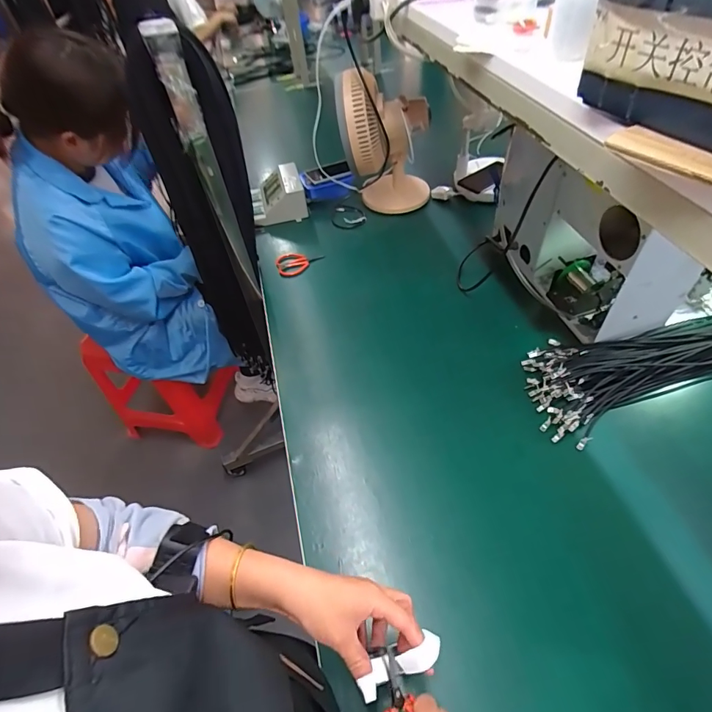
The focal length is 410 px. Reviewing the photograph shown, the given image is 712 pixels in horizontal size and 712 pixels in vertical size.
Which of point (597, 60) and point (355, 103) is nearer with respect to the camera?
point (597, 60)

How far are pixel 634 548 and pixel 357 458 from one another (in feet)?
1.358

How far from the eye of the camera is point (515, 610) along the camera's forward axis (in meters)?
0.548

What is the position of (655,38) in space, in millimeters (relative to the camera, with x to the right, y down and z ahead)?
(183, -194, 249)

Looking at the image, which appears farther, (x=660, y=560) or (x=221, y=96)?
(x=221, y=96)

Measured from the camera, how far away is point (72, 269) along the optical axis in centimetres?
87.1

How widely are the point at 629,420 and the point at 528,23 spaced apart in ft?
1.890

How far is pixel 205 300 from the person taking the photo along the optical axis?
1113 mm

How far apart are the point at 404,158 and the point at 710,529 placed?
38.88 inches

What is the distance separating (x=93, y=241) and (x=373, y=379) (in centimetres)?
66.7

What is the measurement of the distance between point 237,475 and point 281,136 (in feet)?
4.217

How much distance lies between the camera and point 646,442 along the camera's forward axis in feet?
2.103

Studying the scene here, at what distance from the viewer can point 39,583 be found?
0.214 meters

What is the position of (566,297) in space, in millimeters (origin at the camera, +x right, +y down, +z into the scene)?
(427, -119, 829)

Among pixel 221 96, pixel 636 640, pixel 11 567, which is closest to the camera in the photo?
pixel 11 567

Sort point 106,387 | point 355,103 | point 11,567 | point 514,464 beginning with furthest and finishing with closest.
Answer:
1. point 106,387
2. point 355,103
3. point 514,464
4. point 11,567

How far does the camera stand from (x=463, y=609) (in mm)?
554

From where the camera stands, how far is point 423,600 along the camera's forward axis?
56.0cm

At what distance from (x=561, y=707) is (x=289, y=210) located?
43.42 inches

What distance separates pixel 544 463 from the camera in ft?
2.144

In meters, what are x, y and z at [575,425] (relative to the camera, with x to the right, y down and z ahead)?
(0.355, 0.113, 0.662)

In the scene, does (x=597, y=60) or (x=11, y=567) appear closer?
(x=11, y=567)

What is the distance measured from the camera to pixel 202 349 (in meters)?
1.215
